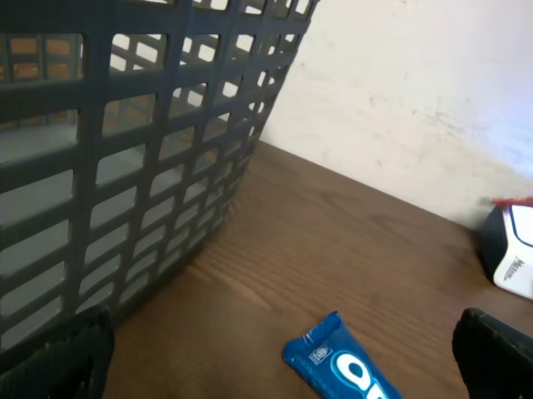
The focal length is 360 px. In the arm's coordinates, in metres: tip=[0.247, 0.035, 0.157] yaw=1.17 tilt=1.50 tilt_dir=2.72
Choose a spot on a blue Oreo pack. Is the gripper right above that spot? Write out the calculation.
Blue Oreo pack: at (327, 356)
Where the gripper would land: below the picture
Error right in the picture ~ 0.085 m
Error up in the picture ~ 0.110 m
Picture right, in the arm's axes = (cos(yaw), sin(yaw)) = (cos(1.17), sin(1.17)) = (0.390, 0.921)
Picture up, in the arm's axes = (-sin(yaw), cos(yaw)) = (-0.921, 0.390)
Move = error right * picture right + error up * picture up = 0.085 * (0.390, 0.921) + 0.110 * (-0.921, 0.390) = (-0.068, 0.121) m
New position = tip + move = (0.247, 0.035) + (-0.068, 0.121) = (0.179, 0.156) m
Length of the move = sqrt((-0.068)**2 + 0.121**2) = 0.139 m
Lined up (within 0.02 m)? 0.139 >= 0.02, so no
